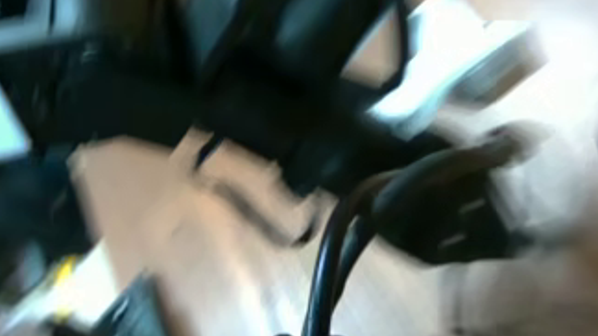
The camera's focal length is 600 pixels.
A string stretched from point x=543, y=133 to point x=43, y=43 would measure 34 centimeters.
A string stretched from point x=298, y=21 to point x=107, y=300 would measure 54 centimeters.
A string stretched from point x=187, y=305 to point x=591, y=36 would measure 43 centimeters.
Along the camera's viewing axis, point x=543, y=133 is 42 centimeters out.
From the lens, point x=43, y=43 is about 21 centimeters away.
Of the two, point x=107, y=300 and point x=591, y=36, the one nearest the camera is point x=591, y=36.
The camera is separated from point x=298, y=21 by 23 centimeters.
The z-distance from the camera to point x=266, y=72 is 26 centimeters.
